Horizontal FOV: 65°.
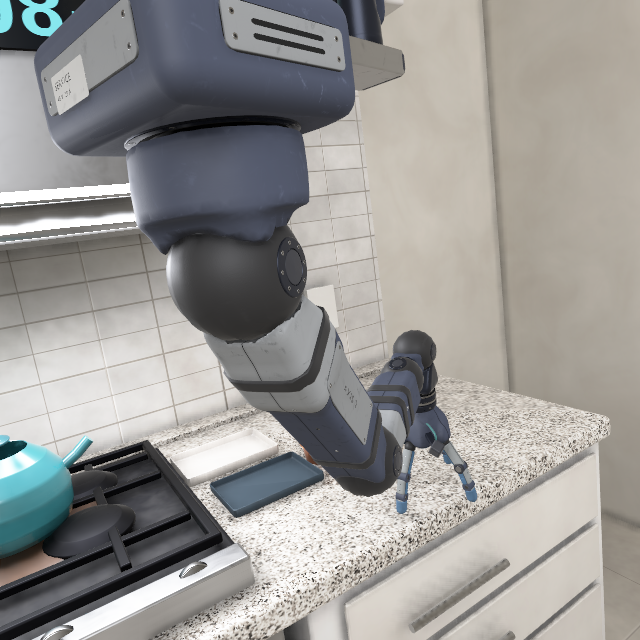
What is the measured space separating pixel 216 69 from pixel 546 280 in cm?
219.0

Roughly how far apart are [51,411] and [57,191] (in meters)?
0.668

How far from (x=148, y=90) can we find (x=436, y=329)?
202.4cm

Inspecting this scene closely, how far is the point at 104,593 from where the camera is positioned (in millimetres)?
687

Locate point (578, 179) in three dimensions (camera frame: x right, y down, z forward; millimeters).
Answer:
(1028, -559, 1976)

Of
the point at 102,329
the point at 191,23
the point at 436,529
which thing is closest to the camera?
the point at 191,23

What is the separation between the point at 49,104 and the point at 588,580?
4.522 ft

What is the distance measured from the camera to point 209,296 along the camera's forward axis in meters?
0.347

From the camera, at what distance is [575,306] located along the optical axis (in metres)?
2.101

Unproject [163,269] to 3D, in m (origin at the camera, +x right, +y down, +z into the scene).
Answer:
(-0.421, -0.136, 1.337)

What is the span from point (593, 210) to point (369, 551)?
5.676ft

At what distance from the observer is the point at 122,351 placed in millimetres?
1301

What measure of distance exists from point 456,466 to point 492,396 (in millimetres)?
536

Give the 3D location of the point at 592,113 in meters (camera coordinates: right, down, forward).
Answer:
(1.030, -0.781, 1.878)

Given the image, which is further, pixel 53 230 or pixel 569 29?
pixel 569 29

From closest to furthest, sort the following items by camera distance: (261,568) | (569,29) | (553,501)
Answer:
1. (261,568)
2. (553,501)
3. (569,29)

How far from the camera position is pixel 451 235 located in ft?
7.193

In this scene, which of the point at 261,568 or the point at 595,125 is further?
the point at 595,125

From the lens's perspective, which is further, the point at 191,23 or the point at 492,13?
the point at 492,13

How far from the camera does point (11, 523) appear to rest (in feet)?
2.550

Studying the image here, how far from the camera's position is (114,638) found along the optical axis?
64.0 centimetres

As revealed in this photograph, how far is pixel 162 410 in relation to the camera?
136.9 cm

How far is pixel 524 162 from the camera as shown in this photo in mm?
2158
